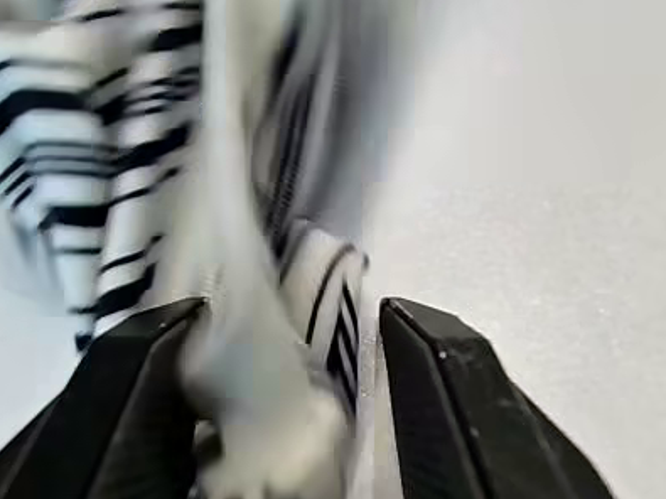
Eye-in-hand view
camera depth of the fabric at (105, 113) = 0.10 m.
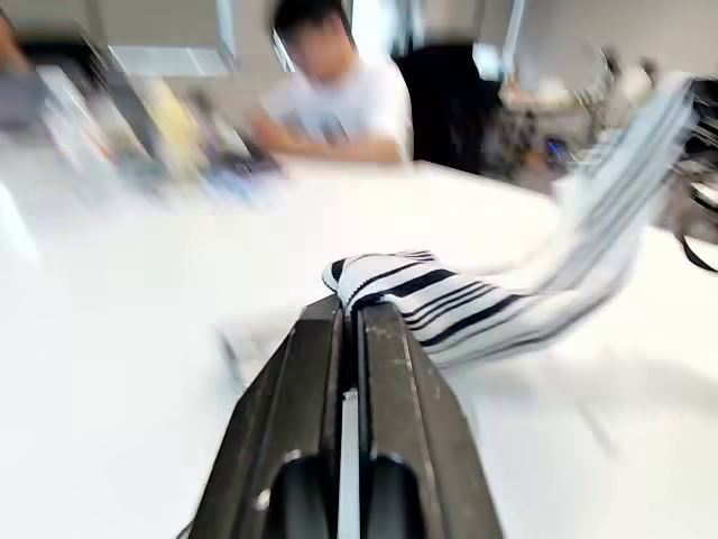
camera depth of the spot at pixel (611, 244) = 0.19 m.
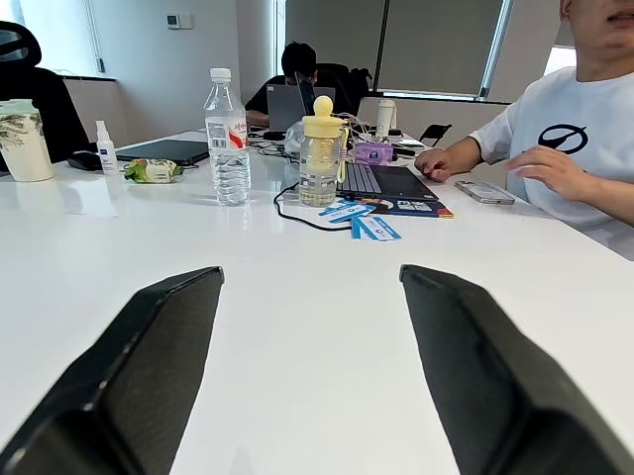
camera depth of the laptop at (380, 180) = 0.81 m.
